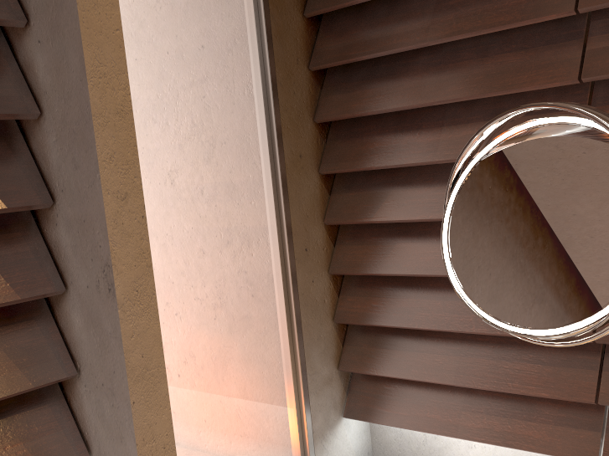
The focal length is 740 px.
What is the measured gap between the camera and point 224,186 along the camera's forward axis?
2.46 metres

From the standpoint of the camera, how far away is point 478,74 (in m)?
2.35

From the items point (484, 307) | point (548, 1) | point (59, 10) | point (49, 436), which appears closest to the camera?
point (484, 307)

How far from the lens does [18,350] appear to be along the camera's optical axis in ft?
5.14

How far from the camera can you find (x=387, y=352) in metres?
2.72

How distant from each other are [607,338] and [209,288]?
1.22m

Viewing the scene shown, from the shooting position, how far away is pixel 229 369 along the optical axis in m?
2.46

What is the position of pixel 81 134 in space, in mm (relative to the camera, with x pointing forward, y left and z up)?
(1508, 450, 189)

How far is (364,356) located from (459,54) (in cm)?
113

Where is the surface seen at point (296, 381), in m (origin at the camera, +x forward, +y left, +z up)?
(2.70, 0.03, -0.56)

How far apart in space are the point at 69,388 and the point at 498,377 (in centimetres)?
139

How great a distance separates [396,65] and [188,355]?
1.21 meters

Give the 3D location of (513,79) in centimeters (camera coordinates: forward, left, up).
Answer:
(226, -63, 44)

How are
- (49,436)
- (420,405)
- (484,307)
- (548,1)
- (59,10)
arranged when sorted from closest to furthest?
1. (484,307)
2. (59,10)
3. (49,436)
4. (548,1)
5. (420,405)

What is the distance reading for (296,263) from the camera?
105 inches

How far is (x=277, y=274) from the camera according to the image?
265cm

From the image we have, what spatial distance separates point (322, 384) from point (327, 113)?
3.31ft

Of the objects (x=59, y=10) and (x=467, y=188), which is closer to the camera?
(x=467, y=188)

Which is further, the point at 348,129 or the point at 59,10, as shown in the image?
the point at 348,129

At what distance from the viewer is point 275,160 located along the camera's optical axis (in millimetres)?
2633

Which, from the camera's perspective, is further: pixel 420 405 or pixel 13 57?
pixel 420 405

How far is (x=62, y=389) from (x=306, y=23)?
1.64 m

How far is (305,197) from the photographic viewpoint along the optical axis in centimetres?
272
